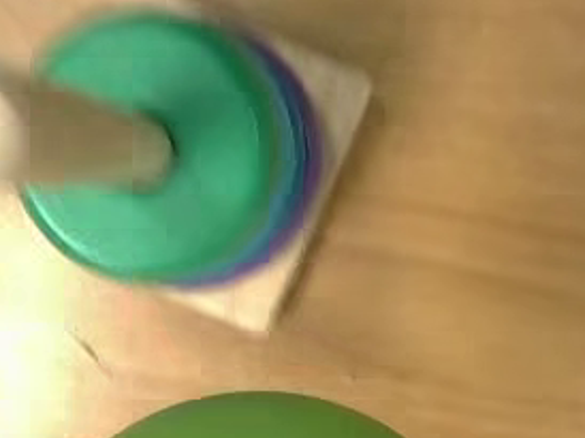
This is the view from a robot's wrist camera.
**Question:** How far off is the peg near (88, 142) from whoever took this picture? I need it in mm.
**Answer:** 111 millimeters

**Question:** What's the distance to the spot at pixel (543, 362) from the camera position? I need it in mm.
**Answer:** 274 millimeters

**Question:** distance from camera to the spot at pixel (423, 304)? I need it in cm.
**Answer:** 27.4 centimeters

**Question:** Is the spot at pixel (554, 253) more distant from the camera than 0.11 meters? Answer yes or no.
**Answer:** yes

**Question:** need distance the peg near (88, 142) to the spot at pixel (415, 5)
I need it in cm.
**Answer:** 17.8 centimeters

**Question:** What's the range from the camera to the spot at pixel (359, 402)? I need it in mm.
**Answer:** 277 millimeters

